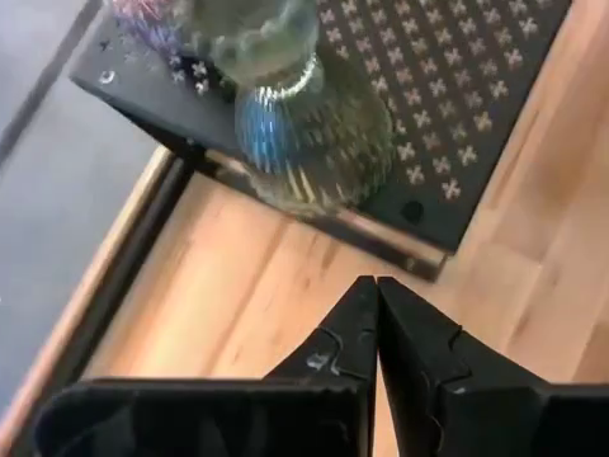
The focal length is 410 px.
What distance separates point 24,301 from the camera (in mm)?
1389

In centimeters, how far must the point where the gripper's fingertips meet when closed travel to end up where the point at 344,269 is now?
17.1

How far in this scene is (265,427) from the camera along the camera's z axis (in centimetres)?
3.6

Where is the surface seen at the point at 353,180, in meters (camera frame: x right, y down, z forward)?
(0.017, -0.017, 0.143)

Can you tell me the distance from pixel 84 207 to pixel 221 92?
4.582 feet

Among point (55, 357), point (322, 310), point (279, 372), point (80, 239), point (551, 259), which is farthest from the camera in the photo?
point (80, 239)

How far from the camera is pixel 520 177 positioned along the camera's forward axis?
0.831 feet

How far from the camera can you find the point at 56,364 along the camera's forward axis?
320 millimetres

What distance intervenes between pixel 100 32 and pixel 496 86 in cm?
17.4

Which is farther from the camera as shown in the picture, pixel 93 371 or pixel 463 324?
pixel 93 371

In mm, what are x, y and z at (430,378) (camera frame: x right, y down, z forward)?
(19, 22, 59)

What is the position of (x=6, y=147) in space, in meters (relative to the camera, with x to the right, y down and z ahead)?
(-1.054, -0.286, 1.550)

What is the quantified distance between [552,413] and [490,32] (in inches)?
5.57

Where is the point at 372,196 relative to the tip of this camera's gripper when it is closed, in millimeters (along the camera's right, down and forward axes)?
(4, -32, 33)

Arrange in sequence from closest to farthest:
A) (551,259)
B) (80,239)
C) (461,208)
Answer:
(461,208) → (551,259) → (80,239)

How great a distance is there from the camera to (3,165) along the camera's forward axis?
154.2 centimetres

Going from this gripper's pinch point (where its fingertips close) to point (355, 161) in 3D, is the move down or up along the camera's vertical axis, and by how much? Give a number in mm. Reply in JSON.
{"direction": "up", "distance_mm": 44}

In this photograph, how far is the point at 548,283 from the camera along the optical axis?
0.775 ft

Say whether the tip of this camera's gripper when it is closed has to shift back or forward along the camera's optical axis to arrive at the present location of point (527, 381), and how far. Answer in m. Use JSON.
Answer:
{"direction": "back", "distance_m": 0.054}

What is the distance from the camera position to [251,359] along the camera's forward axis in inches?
11.29

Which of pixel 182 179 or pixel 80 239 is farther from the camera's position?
pixel 80 239

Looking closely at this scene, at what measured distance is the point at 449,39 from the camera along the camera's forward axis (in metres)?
0.143

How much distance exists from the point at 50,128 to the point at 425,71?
168.2cm

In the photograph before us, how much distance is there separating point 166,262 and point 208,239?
3.9cm

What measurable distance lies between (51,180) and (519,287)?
1.581 m

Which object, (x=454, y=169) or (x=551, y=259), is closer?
(x=454, y=169)

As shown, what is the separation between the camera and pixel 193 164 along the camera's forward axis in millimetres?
325
